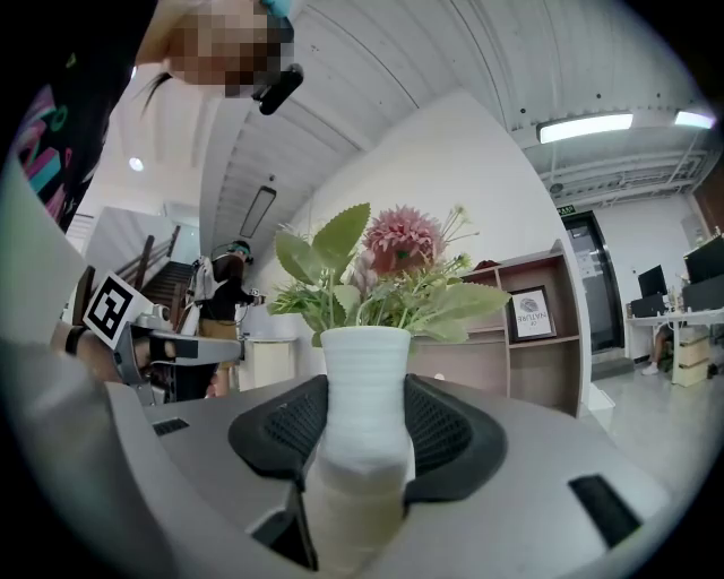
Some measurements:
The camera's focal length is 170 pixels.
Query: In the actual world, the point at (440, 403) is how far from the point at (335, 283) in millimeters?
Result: 91
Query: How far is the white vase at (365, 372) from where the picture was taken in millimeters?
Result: 93
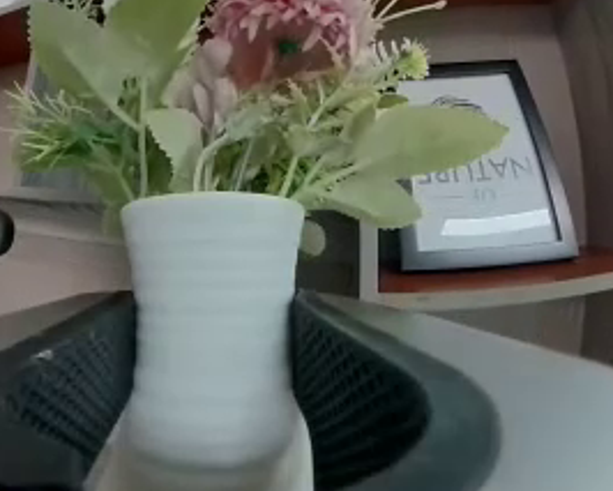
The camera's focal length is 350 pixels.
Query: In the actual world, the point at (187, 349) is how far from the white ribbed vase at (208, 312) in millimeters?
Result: 14
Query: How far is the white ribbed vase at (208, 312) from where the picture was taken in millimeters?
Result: 106
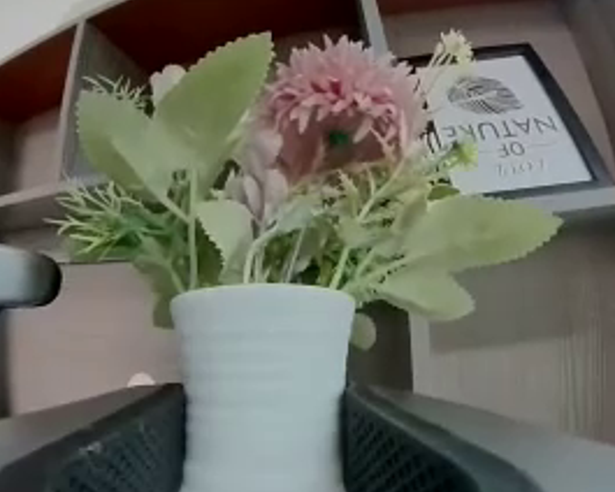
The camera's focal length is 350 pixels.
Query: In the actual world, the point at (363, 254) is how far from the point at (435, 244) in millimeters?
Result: 24
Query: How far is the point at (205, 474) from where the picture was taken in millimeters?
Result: 96
